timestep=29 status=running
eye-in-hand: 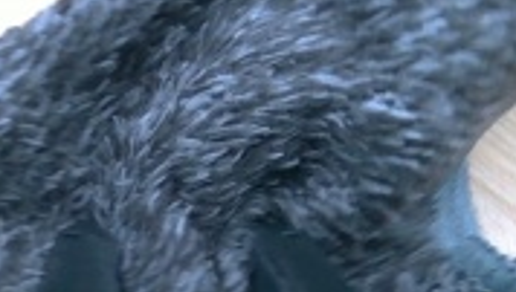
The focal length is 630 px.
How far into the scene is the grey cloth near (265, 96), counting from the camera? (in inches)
4.0 inches
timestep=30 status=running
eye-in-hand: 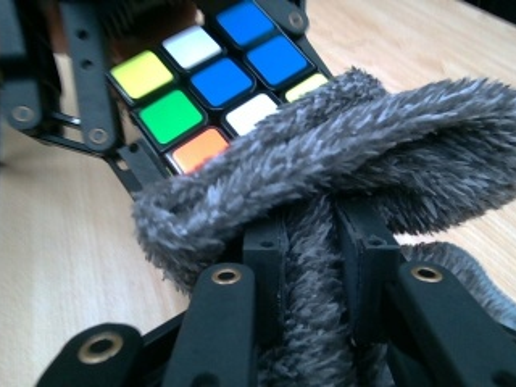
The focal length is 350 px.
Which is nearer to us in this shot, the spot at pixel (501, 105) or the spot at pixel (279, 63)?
the spot at pixel (501, 105)
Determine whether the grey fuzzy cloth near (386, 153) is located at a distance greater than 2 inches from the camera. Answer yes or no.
yes
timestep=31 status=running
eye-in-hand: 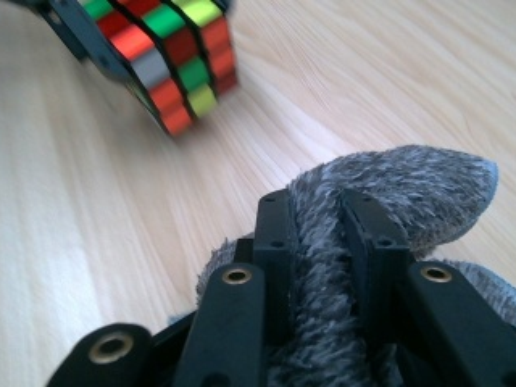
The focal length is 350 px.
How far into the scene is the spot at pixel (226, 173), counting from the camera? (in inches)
8.7 inches
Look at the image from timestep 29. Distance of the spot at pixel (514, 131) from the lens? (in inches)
5.9 inches
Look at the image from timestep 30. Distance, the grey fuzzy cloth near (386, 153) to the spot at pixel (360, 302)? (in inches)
1.5 inches
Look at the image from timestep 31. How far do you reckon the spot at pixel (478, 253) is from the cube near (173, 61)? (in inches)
7.7 inches
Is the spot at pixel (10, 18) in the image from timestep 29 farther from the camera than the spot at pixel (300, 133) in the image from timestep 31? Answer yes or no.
no
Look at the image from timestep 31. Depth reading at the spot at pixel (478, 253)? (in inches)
7.6 inches
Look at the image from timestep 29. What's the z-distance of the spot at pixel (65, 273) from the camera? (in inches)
3.2 inches
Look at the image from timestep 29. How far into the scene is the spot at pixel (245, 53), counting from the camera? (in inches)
4.3 inches
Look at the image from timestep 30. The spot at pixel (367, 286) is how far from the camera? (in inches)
2.9 inches
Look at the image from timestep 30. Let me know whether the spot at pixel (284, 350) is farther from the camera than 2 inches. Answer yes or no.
yes
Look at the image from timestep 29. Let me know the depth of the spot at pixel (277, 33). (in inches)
4.3 inches
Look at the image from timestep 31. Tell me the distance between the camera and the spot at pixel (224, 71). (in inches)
7.9 inches
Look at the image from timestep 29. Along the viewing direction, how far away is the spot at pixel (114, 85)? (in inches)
4.3 inches
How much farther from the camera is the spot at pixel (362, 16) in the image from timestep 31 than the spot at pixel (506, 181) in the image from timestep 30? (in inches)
9.7 inches
